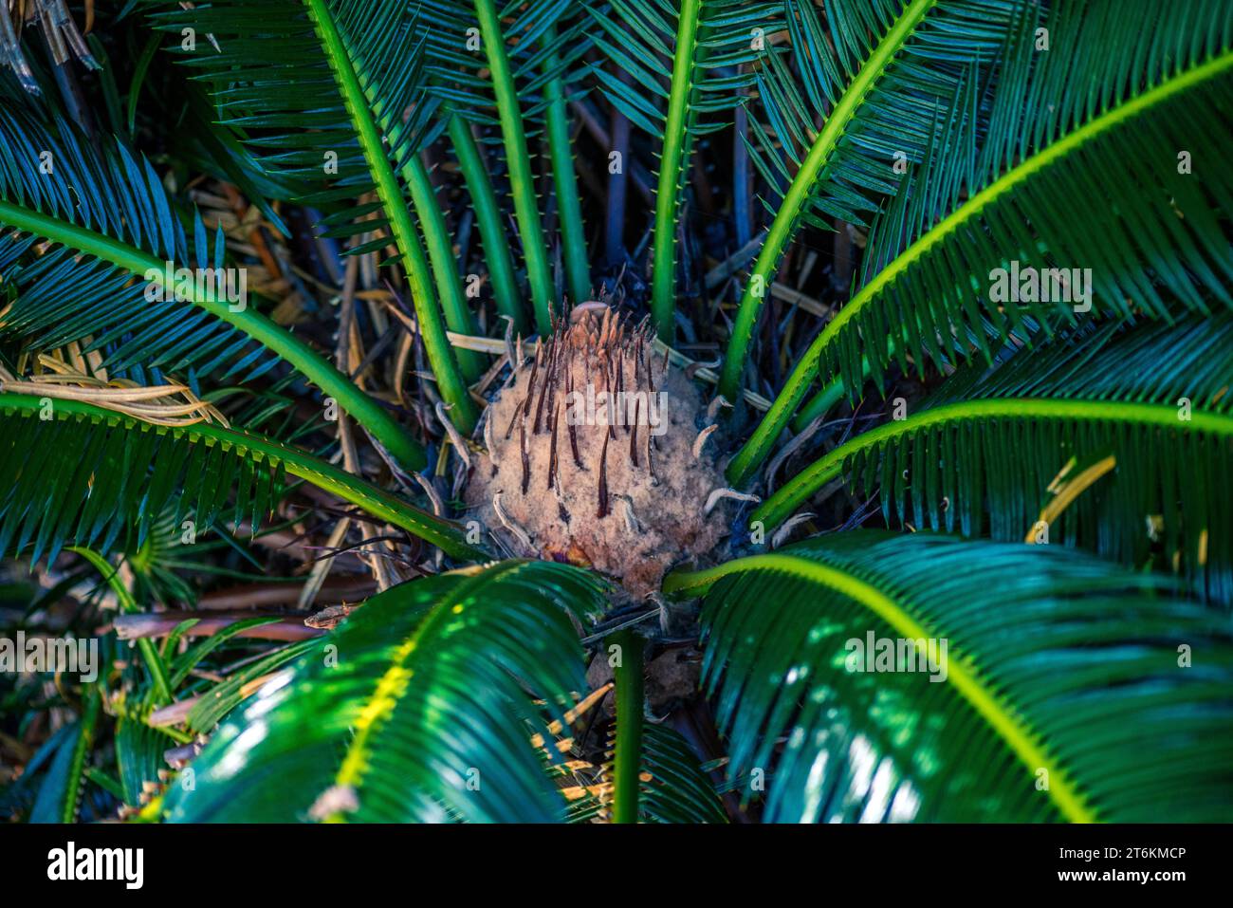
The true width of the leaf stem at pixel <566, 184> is 2 centimeters.
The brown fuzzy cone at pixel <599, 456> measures 21 centimeters across.
